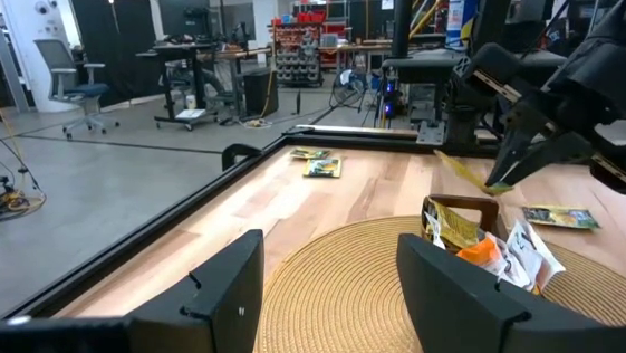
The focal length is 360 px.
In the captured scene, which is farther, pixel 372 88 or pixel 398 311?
pixel 372 88

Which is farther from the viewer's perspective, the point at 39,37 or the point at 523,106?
the point at 39,37

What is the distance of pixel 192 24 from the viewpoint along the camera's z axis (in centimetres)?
385.7

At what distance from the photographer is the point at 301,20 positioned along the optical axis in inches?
177.67

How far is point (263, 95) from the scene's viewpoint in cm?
410.1

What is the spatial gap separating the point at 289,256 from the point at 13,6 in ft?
15.715

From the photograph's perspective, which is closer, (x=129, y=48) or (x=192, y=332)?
(x=192, y=332)

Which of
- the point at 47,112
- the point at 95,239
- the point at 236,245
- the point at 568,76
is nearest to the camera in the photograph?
the point at 236,245

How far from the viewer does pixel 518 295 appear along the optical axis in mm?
70

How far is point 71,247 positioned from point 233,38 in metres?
3.081

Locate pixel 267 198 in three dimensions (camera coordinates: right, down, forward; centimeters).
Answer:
(-7.0, 3.3, 54.6)

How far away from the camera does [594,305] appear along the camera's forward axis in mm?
319

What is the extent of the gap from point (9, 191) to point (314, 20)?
3.590 m

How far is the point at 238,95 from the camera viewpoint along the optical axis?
13.161 feet

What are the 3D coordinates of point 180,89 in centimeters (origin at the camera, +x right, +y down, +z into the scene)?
(-163.6, -106.4, 441.2)

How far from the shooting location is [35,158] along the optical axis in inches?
123.55

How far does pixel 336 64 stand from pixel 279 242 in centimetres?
468.1

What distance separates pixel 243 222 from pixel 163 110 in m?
4.500

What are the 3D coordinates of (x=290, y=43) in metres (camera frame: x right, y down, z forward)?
(-0.288, -1.700, 4.632)

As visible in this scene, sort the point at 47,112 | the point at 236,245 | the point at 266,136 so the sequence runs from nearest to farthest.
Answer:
the point at 236,245 → the point at 266,136 → the point at 47,112

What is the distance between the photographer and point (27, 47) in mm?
3769

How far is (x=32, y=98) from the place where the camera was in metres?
4.040

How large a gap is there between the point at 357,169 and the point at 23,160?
3.599m
